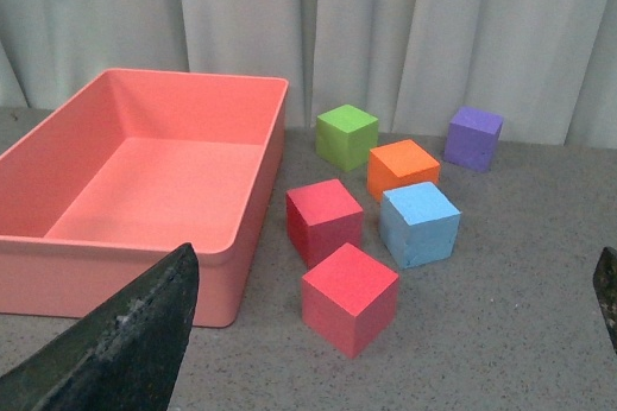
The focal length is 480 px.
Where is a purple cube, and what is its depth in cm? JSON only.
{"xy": [474, 130], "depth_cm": 63.0}
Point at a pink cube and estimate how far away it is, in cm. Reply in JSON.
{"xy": [351, 288], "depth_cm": 38.8}
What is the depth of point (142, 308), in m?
0.08
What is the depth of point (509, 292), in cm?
47.1
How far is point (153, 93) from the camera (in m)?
0.64
